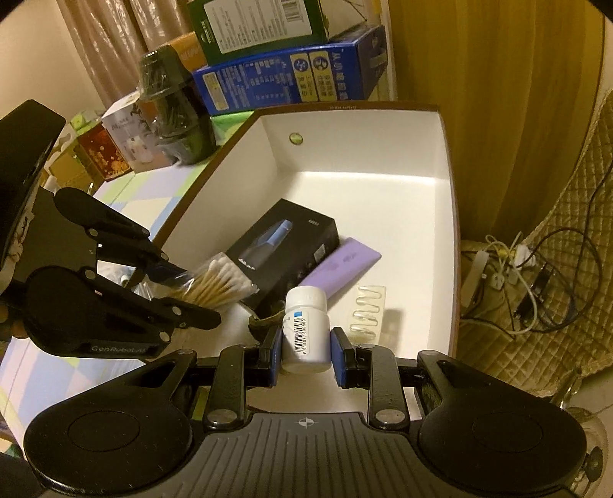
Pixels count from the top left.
I want to know how far the dark wrapped jar @ column 172, row 103 is from the blue carton @ column 290, row 77.
(A) 1.508 meters (B) 0.819 meters (C) 0.445 meters (D) 0.242 meters
Answer: D
How far does the green carton @ column 260, row 23 lie from the point of view of this shot?
(A) 0.278 meters (B) 0.466 meters (C) 0.166 meters
Answer: A
Jaw opening for the white pill bottle?
(A) 0.094 meters (B) 0.023 meters (C) 0.047 meters (D) 0.011 meters
Answer: B
Q: distance between the white pill bottle @ column 306, row 329 and the quilted chair @ column 511, row 355?
(A) 0.580 meters (B) 0.283 meters
Answer: A
What distance separates the blue carton @ column 290, row 77 from the camera?
(A) 0.338 meters (B) 0.124 meters (C) 0.204 meters (D) 0.558 meters
Answer: A
